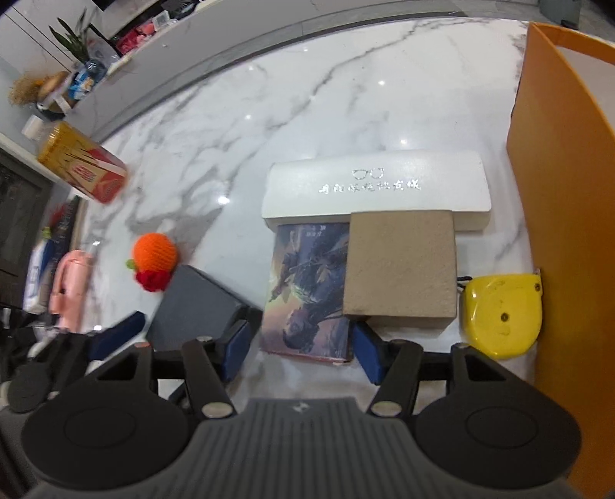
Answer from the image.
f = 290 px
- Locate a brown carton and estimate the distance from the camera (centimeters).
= (400, 265), 14.0cm
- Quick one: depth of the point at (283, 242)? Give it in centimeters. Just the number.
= 18.6
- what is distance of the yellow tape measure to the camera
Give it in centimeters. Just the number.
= 13.2
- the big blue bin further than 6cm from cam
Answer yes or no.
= not in this picture
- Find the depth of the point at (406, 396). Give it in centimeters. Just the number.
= 6.3
